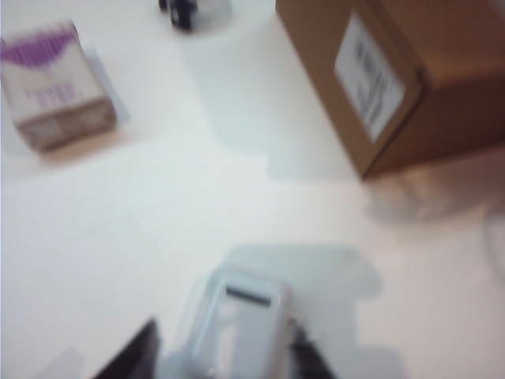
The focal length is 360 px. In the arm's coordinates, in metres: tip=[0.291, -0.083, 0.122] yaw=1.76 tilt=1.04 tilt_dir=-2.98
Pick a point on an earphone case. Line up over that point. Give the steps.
Earphone case: pixel (241, 328)
Where the gripper would land: (227, 361)
Gap right in the image ≈ 0.006 m
Gap up in the image ≈ 0.013 m
Image right, in the arm's axes = (cos(yaw), sin(yaw)) = (cos(1.76), sin(1.76)) = (-0.188, 0.982)
Image up, in the arm's axes = (-sin(yaw), cos(yaw)) = (-0.982, -0.188)
Move = gap right · image right + gap up · image up = 0.006 · (-0.188, 0.982) + 0.013 · (-0.982, -0.188) = (-0.014, 0.003) m
New position = tip + move = (0.291, -0.083) + (-0.014, 0.003) = (0.277, -0.080) m
Distance to move = √((-0.014)² + 0.003²) = 0.014 m
Lined up before the move (within 0.02 m)? 0.014 < 0.02, so yes
